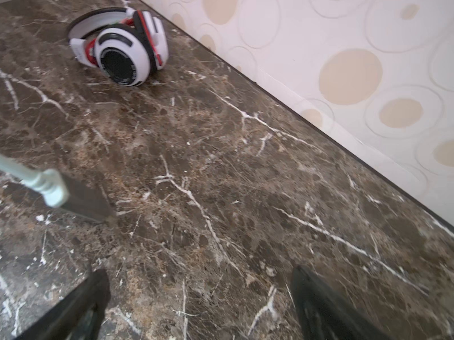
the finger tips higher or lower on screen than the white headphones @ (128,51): Lower.
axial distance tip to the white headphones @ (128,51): 31.9 centimeters.
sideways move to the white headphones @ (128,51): Left by 12.1 centimeters.
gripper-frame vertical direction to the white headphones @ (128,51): Up.
